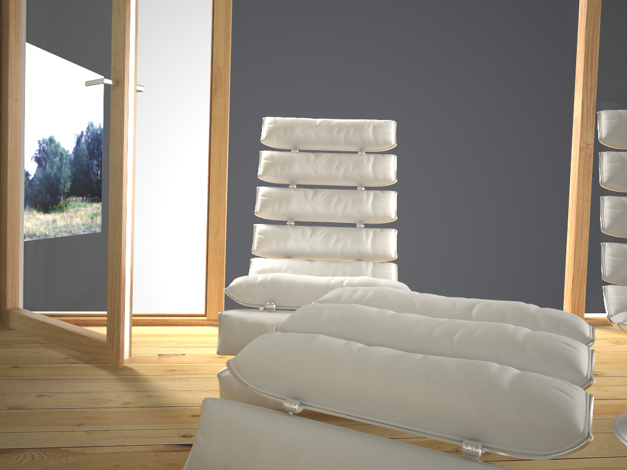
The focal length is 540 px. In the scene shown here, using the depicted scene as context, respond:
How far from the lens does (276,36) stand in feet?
8.54

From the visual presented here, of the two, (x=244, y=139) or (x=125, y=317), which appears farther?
(x=244, y=139)

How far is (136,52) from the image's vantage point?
75.2 inches

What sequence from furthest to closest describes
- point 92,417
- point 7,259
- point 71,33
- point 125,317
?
1. point 7,259
2. point 71,33
3. point 125,317
4. point 92,417

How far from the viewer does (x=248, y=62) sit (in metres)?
2.59

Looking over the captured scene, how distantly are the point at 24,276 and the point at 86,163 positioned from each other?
674mm

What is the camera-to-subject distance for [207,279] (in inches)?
102

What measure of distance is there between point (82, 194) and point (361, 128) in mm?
1121

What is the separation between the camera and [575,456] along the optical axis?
137 cm

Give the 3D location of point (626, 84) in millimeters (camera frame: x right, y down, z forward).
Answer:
(1650, -706, 2860)

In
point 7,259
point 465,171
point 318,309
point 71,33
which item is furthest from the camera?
point 465,171

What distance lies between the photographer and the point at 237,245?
262cm

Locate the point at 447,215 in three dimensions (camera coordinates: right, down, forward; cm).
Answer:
(68, -2, 276)

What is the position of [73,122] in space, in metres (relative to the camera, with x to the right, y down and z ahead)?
(-0.92, -0.37, 2.08)

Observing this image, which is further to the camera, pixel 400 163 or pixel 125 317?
pixel 400 163

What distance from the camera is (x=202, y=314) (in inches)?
104

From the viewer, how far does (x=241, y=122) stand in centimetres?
260

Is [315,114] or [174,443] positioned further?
[315,114]

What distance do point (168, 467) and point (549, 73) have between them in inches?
101

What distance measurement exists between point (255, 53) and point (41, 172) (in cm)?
109

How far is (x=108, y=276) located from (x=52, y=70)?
0.89m

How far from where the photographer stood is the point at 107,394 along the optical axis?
1.69 m

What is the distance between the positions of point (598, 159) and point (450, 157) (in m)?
0.81
